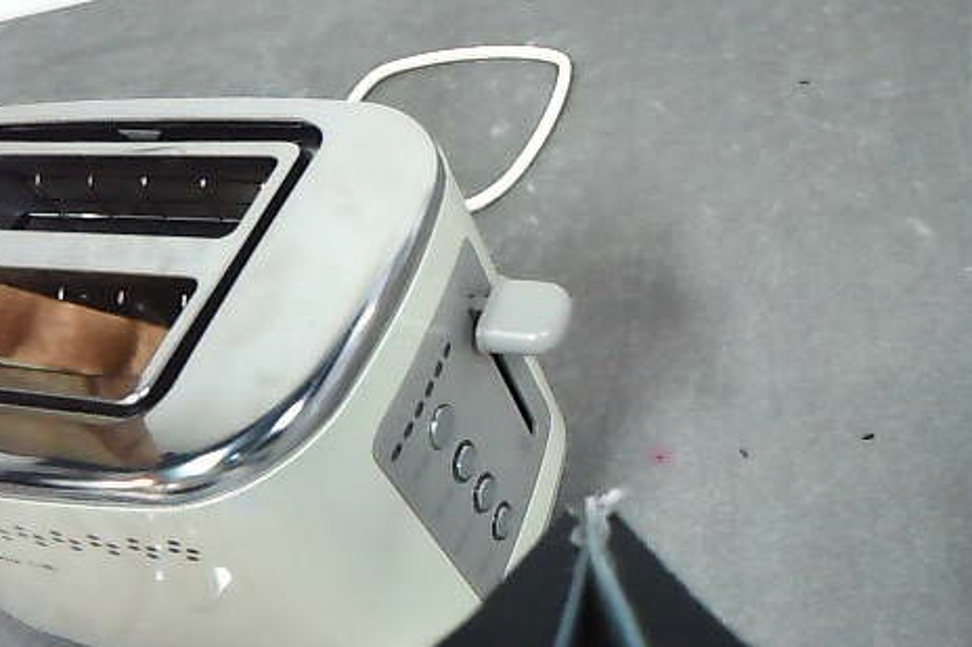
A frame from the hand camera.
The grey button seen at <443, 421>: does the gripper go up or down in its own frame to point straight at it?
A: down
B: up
A: down
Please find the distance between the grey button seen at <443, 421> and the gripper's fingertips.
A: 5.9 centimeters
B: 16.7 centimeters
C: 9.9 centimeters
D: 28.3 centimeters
B: 16.7 centimeters
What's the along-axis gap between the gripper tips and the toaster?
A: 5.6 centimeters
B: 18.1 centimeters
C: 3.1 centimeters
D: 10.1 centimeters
D: 10.1 centimeters
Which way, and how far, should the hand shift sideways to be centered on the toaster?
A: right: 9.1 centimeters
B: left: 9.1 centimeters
B: left: 9.1 centimeters
